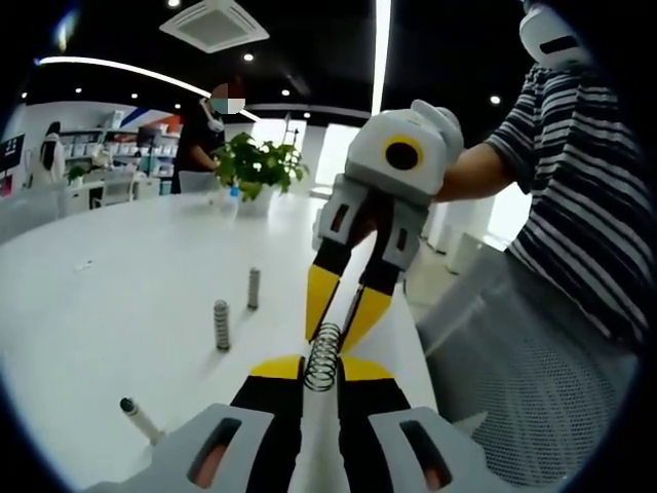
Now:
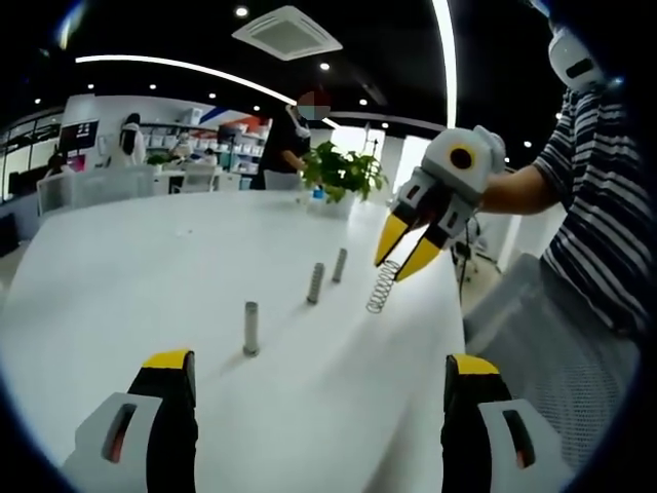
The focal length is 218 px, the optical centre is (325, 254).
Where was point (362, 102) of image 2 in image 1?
[285, 92]
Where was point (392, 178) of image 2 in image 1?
[313, 167]
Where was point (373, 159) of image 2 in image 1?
[292, 149]
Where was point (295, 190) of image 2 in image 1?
[209, 190]
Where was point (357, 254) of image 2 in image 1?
[280, 259]
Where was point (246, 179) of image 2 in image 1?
[167, 182]
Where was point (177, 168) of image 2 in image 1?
[96, 179]
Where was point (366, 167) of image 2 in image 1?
[285, 158]
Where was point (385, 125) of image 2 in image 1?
[307, 115]
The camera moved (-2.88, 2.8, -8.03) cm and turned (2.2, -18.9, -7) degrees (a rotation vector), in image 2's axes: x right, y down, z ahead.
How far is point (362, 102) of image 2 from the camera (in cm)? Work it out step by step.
In image 1: (285, 92)
Lens distortion: too large to triangulate
Depth ≈ 381.6 cm
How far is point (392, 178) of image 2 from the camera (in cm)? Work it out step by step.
In image 1: (313, 167)
Lens distortion: too large to triangulate
Depth ≈ 455.6 cm
